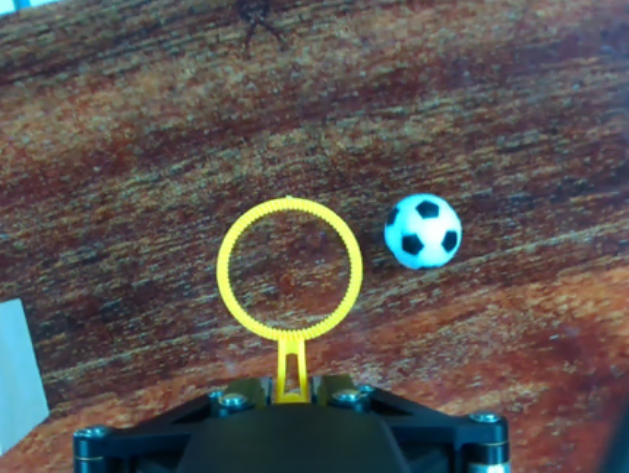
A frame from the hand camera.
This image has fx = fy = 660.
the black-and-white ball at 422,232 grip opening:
3.4 centimetres.
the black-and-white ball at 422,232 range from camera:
29.4 centimetres.
